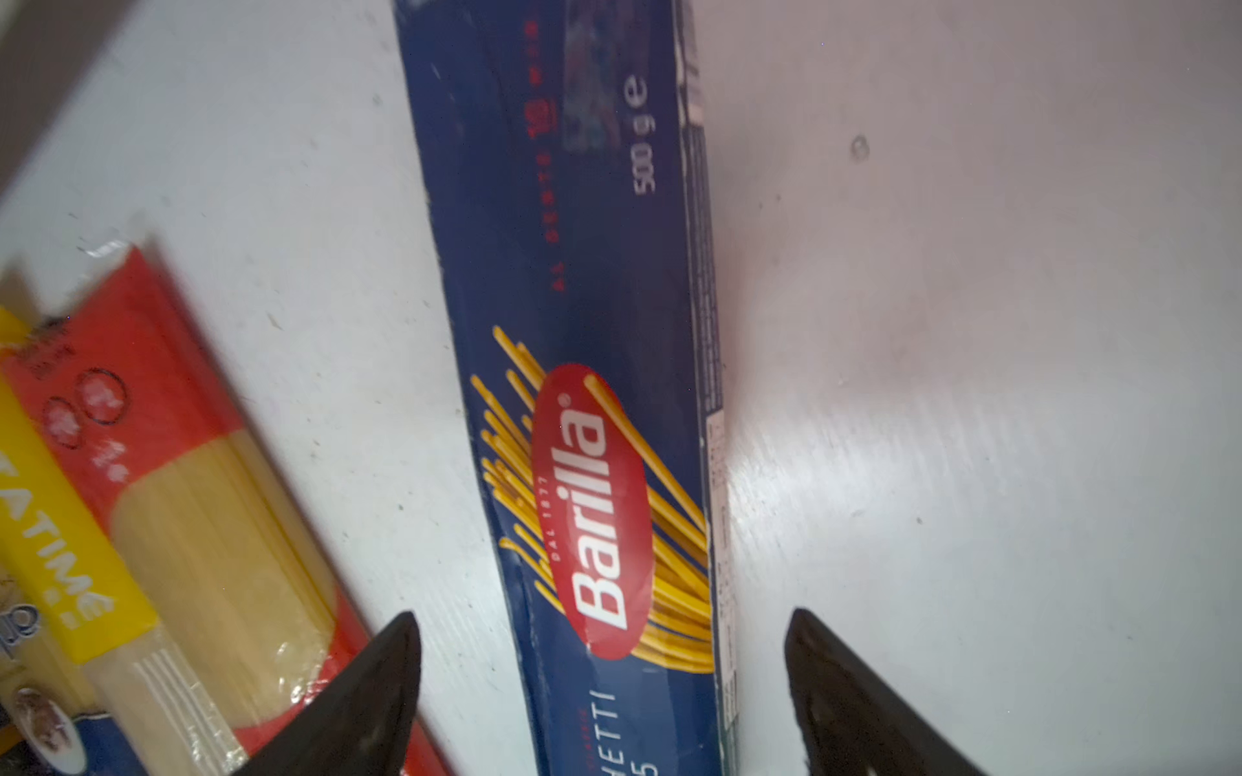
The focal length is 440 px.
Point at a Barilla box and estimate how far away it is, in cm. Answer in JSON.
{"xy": [554, 90], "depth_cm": 9.9}
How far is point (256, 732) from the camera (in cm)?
19.8
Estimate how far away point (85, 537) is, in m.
0.199
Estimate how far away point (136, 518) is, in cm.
18.2
